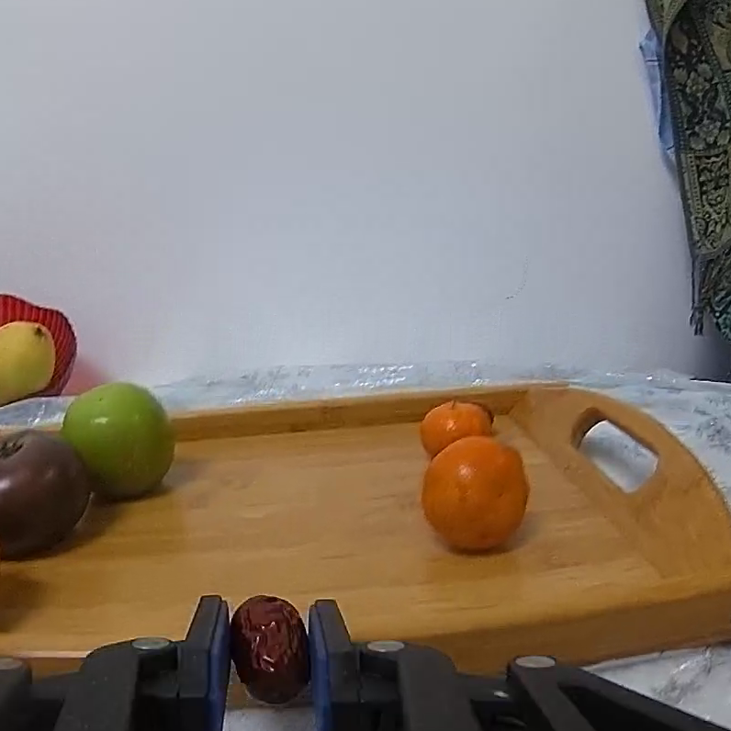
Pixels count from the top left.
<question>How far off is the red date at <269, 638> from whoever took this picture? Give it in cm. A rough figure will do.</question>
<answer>Estimated at 13 centimetres.</answer>
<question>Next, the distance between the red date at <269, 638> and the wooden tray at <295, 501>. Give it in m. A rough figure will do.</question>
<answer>Approximately 0.20 metres.</answer>
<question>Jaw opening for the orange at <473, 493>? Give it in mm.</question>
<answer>Approximately 41 millimetres.</answer>
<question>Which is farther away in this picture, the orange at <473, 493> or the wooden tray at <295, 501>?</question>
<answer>The wooden tray sits farther back.</answer>
